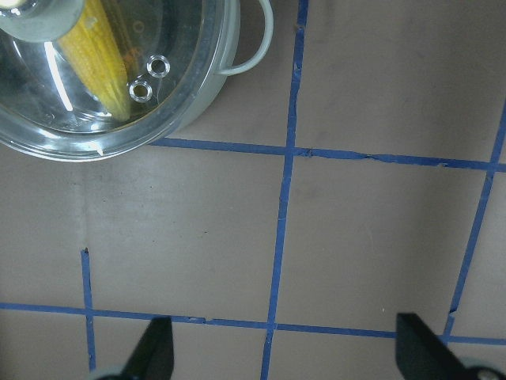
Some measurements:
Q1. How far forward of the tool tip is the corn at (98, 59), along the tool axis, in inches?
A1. approximately 6.8 in

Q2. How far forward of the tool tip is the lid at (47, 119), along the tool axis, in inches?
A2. approximately 6.2 in

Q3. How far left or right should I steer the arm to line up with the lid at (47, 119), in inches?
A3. 7.3 in left

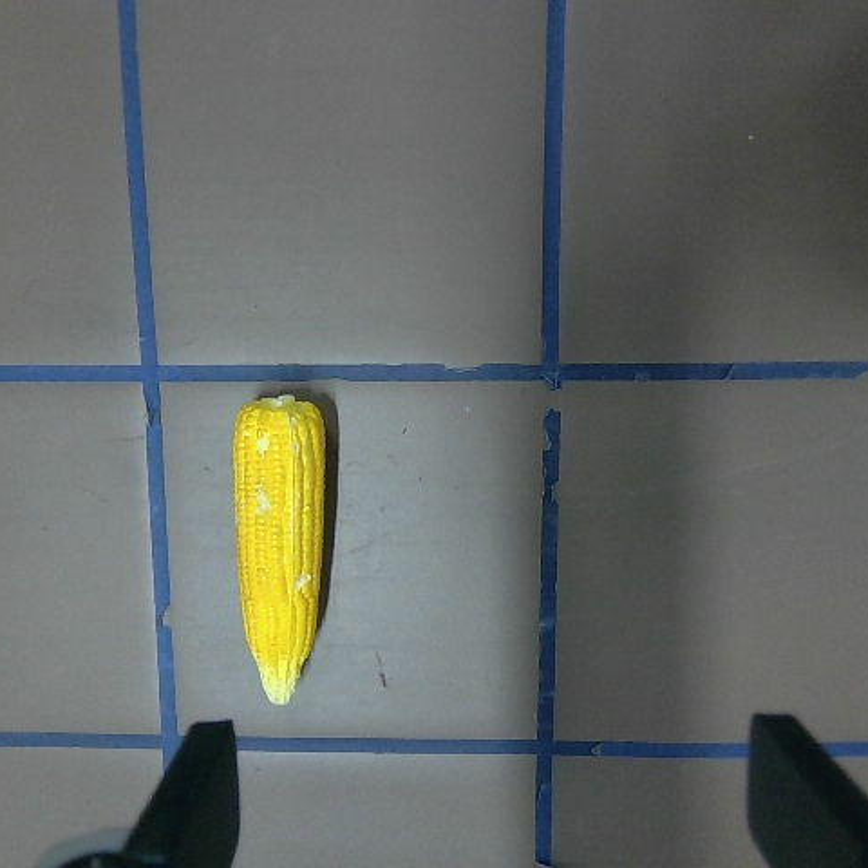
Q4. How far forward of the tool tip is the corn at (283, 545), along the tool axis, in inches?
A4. approximately 12.4 in

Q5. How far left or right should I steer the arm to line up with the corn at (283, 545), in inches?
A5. 3.7 in left

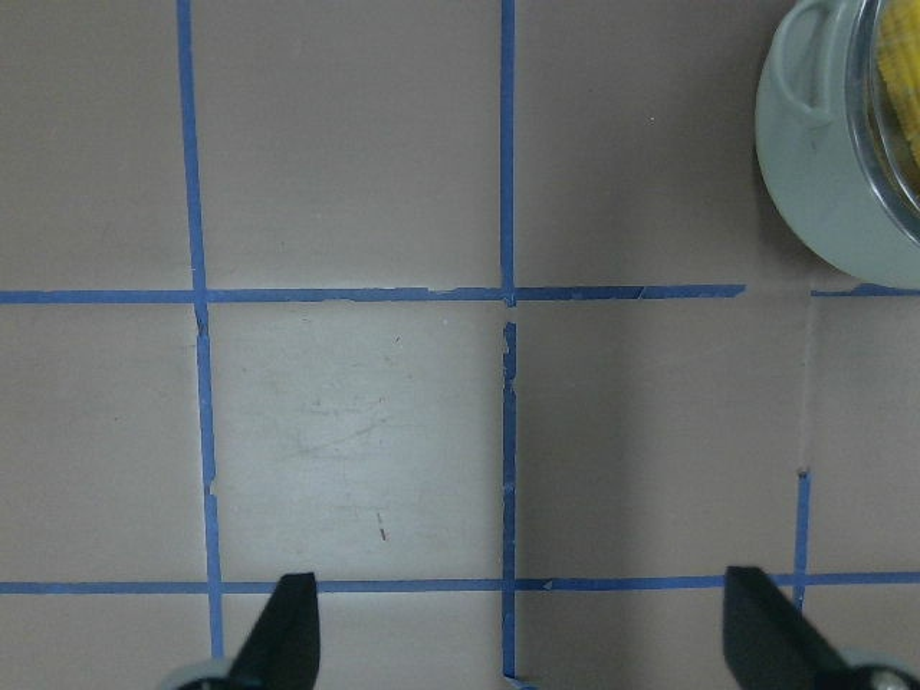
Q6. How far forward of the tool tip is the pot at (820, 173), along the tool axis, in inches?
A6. approximately 11.5 in

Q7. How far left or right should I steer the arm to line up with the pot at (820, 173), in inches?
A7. 8.5 in right

